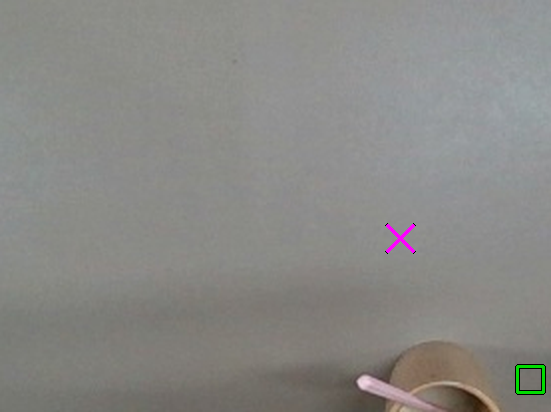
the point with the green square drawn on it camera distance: 24 inches
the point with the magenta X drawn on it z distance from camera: 24 inches
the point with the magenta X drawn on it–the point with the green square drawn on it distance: 6 inches
